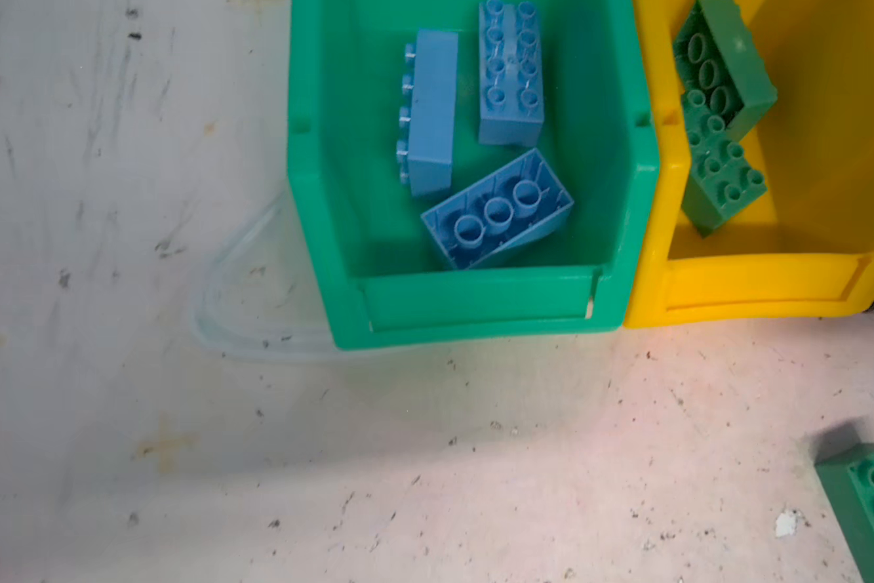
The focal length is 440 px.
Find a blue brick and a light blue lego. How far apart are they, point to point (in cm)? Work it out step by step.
Blue brick: at (426, 152), depth ≈ 19.1 cm
Light blue lego: at (518, 204), depth ≈ 20.1 cm
Difference across the image ≈ 4.4 cm
Depth difference = 20.1 - 19.1 = 1.0 cm
Straight-line distance = sqrt(difference across the image^2 + depth difference^2) = sqrt(4.4^2 + 1.0^2) = 4.5 cm
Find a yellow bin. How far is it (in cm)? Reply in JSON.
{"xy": [854, 147], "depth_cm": 19.9}
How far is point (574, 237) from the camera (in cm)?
21.1
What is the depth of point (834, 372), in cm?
23.6
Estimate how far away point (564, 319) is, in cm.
18.5
